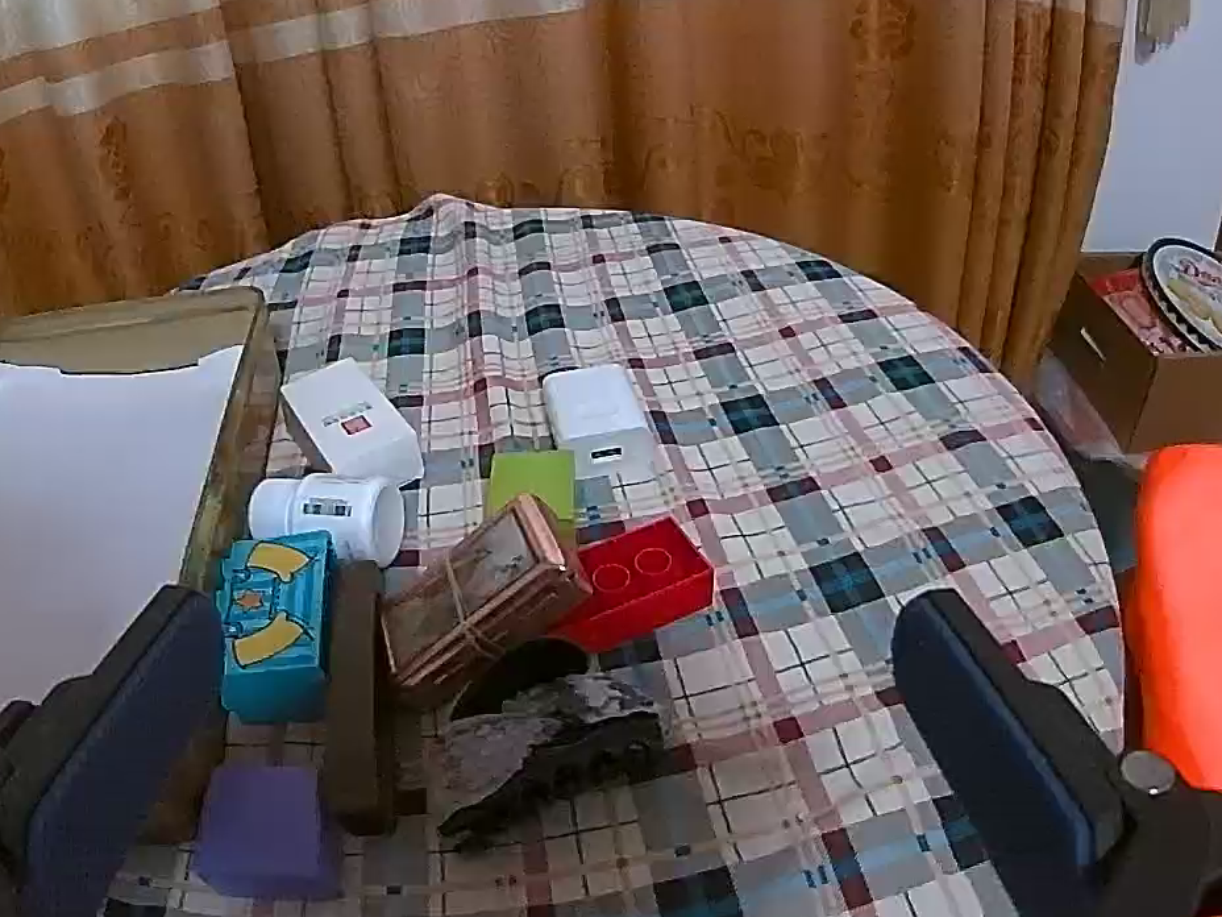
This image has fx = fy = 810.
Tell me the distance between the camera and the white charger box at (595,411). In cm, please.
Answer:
~34.3 cm
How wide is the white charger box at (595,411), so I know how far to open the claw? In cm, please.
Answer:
~4.0 cm
